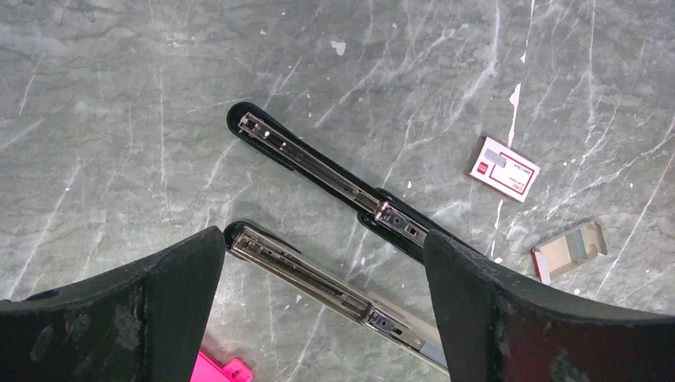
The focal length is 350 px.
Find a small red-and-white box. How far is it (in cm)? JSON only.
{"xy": [502, 167], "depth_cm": 32.5}
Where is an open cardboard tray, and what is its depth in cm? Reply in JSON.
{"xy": [569, 251], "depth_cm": 35.5}
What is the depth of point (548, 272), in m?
0.354
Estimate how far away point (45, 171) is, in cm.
25.7
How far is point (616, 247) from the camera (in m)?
0.382
